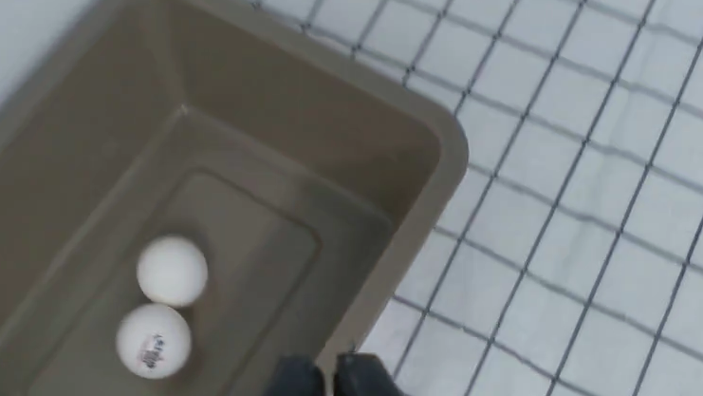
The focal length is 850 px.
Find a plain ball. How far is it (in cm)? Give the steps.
Pixel: (174, 272)
Opposite edges: (139, 261), (206, 279)
Span in pixels = sqrt((206 - 139)^2 + (279 - 261)^2) = 69 px
Physical span: about 3.8 cm
Distance = focal length * physical span / span in pixels = 850 * 3.8 / 69 = 46.8 cm
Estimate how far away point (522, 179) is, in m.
0.514
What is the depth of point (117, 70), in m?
0.495
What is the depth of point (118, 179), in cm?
53.2
